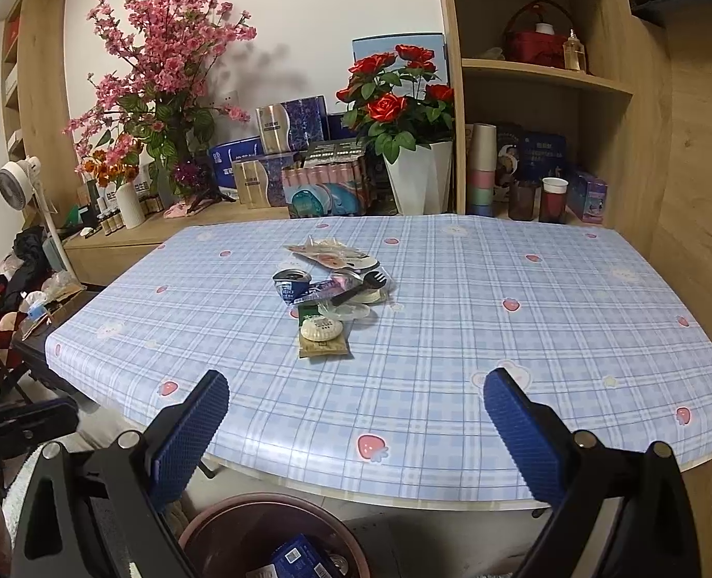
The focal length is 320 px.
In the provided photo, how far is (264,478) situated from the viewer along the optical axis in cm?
26.3

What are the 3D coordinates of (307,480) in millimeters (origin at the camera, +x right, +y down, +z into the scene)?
(-44, 173, 249)

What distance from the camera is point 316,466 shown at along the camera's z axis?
255 millimetres

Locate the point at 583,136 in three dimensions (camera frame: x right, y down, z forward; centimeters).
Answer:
(68.2, -45.4, 69.6)

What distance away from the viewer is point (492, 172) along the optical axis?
651 millimetres

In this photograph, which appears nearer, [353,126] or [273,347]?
[273,347]

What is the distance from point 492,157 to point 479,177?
56 millimetres

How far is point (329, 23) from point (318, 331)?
100.7 centimetres

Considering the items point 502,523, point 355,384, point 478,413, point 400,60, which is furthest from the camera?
point 400,60

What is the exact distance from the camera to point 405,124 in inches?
23.71

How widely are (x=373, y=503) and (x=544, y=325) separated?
0.972ft

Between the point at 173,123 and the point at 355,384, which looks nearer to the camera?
the point at 355,384

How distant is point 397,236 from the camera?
0.627 m

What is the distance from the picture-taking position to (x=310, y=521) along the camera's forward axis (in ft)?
1.194

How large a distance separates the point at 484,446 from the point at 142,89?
4.414 feet

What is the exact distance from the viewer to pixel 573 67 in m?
0.479

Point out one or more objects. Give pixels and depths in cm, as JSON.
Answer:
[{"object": "bin", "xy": [191, 528], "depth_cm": 29.9}, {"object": "table", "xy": [513, 341], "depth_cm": 34.6}]

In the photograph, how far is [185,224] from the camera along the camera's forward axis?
99.5 centimetres
